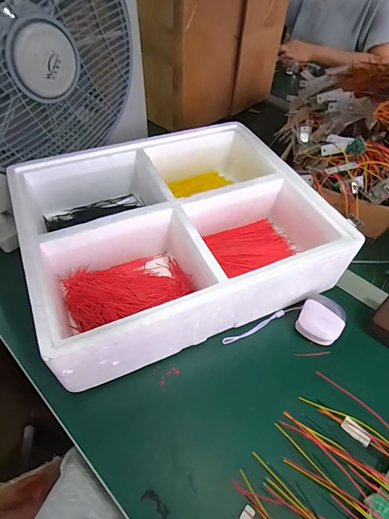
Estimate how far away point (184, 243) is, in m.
0.42
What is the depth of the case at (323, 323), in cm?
42.8
